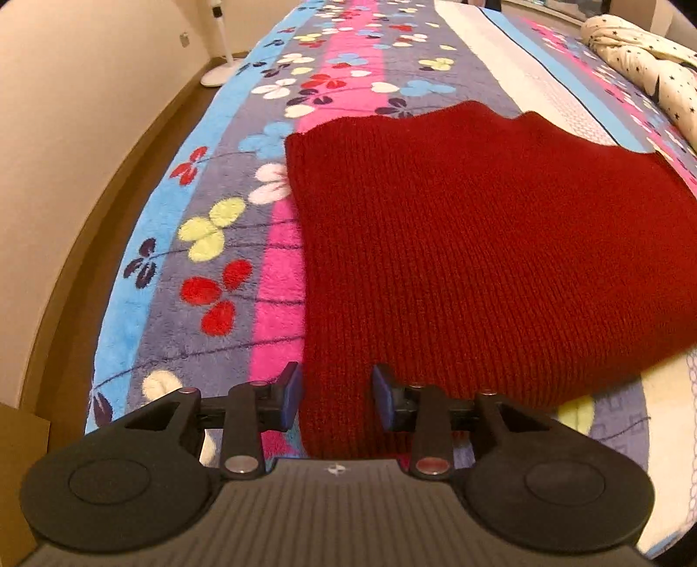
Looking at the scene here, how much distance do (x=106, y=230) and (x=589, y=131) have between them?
1.461 metres

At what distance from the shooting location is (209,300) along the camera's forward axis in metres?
0.234

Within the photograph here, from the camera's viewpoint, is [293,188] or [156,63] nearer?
[293,188]

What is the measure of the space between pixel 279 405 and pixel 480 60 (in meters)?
0.718

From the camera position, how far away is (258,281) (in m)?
0.240

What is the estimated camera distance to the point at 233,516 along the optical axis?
0.142 feet

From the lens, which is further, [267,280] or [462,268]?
[267,280]

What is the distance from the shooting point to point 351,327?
191mm

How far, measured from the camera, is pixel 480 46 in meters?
0.553

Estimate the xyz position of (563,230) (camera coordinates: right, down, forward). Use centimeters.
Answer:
(18.5, -5.0, 21.7)

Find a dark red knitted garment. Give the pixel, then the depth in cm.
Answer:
(479, 236), 21.9 cm

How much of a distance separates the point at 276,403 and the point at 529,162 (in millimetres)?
315

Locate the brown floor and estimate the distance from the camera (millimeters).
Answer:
(129,211), 1049 millimeters

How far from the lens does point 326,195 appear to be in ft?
0.814

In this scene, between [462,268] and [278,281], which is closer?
[462,268]

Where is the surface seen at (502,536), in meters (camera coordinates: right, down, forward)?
(0.026, 0.040, 0.036)

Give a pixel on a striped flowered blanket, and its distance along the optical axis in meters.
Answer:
(218, 244), 0.261 meters

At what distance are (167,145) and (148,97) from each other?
30.7cm

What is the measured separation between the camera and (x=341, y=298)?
0.203 metres

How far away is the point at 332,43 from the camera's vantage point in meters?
0.549
